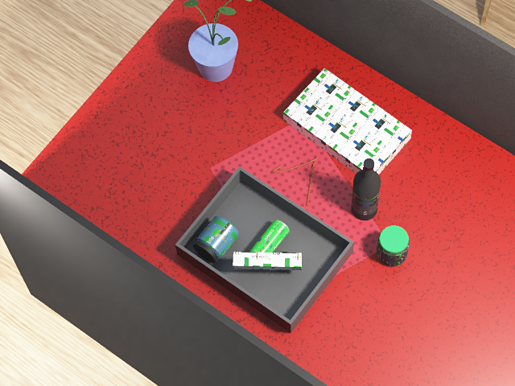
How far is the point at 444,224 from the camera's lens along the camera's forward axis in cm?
401.5

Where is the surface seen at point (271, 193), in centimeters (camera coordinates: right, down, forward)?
(4.0, 0.1, 400.8)

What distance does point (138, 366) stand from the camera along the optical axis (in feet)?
14.867

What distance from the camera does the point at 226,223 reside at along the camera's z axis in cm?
393.7

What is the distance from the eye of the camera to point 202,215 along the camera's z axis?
3965 millimetres

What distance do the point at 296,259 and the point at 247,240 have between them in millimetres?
194

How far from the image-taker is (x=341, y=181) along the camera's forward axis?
4080 millimetres

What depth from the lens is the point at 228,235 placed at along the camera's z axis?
3.934 m

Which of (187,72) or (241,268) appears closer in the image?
(241,268)

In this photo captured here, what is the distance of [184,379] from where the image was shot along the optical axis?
4232 millimetres

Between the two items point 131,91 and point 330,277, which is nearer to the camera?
point 330,277

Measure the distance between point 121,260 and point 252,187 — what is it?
0.641 metres

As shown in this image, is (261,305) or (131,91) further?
(131,91)

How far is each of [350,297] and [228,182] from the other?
0.477 metres

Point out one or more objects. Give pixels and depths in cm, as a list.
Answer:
- jar (393, 246): 387.6 cm

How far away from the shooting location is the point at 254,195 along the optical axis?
13.339 ft

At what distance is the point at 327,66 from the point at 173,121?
1.619ft

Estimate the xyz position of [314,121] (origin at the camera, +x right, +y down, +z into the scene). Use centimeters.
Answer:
(16.5, -20.8, 410.3)
